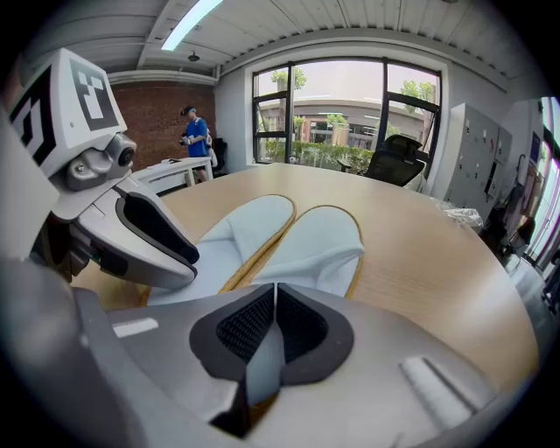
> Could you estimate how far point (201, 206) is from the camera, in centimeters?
25.1 cm.
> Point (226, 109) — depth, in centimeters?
236.5 cm.
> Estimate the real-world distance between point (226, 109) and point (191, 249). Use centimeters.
353.9 cm.
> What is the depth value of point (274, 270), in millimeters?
122 mm.
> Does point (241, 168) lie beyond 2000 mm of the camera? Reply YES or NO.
YES.
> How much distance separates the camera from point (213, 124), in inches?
103.7 in.
